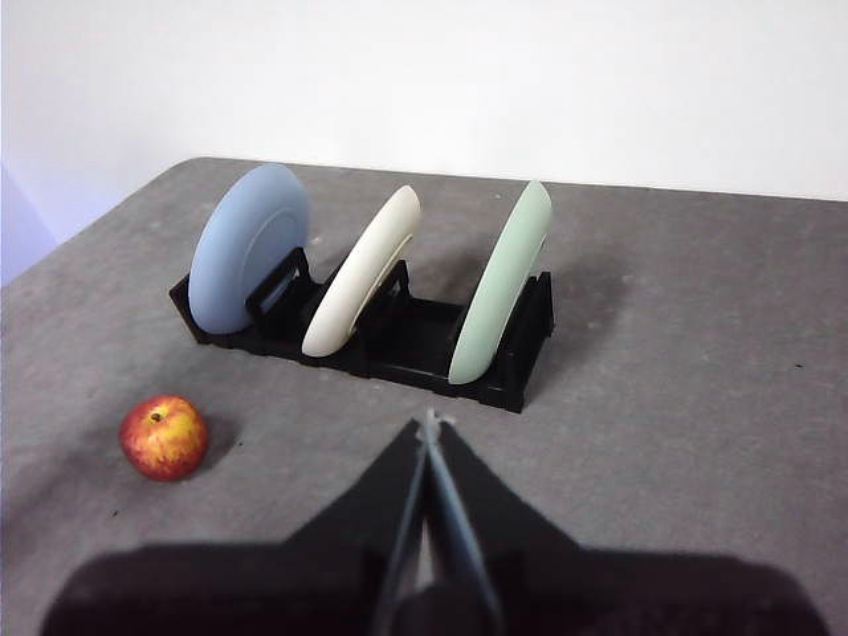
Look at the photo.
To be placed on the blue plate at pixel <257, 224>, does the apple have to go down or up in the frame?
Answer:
up
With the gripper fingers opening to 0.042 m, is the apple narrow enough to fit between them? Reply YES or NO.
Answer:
NO
